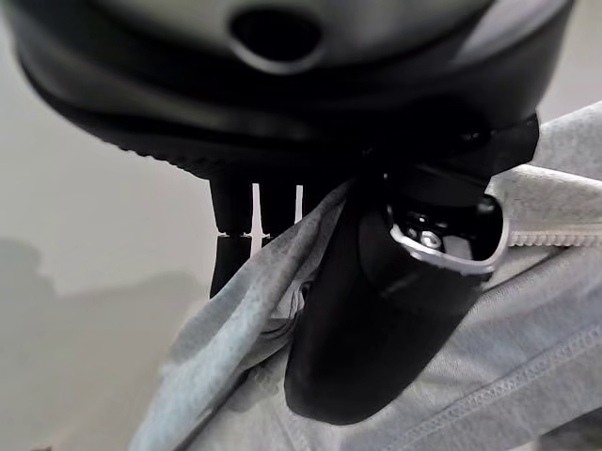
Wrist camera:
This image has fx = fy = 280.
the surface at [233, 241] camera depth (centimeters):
13
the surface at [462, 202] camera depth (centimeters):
7
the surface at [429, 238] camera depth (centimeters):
7
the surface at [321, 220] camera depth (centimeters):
9
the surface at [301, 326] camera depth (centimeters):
9
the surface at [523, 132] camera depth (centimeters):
6
